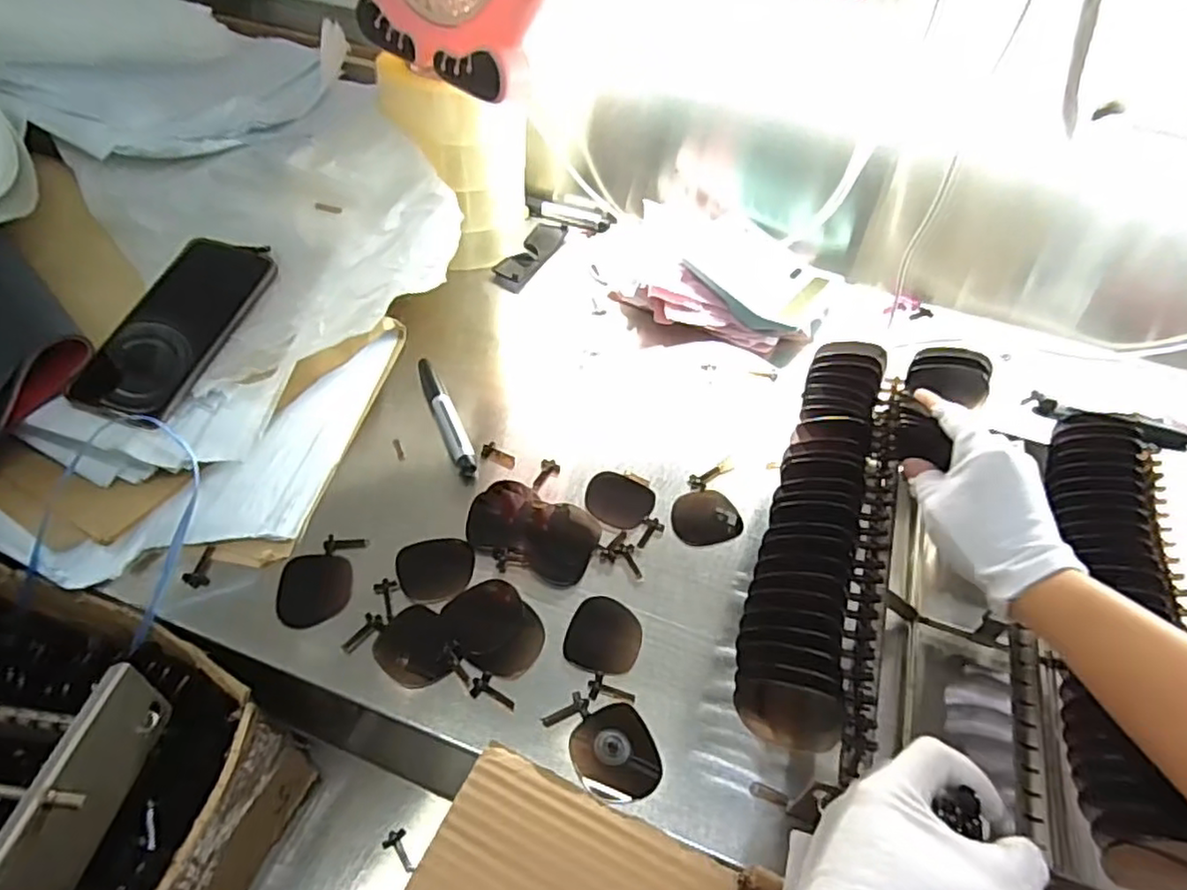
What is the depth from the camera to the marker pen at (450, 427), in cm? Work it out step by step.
Edge pixels: (420, 359), (473, 480)
Actual size across the line of sight ≈ 11.2 cm
Apparent size = √((473 − 420)² + (480 − 359)²) = 132 px
Focal length ≈ 670 px
Distance = focal length × actual size / apparent size = 670 × 11.2 / 132 = 56.8 cm
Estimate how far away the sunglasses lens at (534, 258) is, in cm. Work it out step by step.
Edge pixels: (561, 225), (502, 289)
Actual size across the line of sight ≈ 9.6 cm
Apparent size = √((561 − 502)² + (289 − 225)²) = 87 px
Distance = focal length × actual size / apparent size = 670 × 9.6 / 87 = 73.9 cm
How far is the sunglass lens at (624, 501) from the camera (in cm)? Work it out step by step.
Edge pixels: (584, 500), (656, 500)
Actual size across the line of sight ≈ 5.6 cm
Apparent size = 656 − 584 = 72 px
Distance = focal length × actual size / apparent size = 670 × 5.6 / 72 = 52.1 cm
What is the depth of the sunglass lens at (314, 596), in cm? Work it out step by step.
Edge pixels: (276, 591), (351, 591)
Actual size across the line of sight ≈ 5.1 cm
Apparent size = 351 − 276 = 75 px
Distance = focal length × actual size / apparent size = 670 × 5.1 / 75 = 45.6 cm
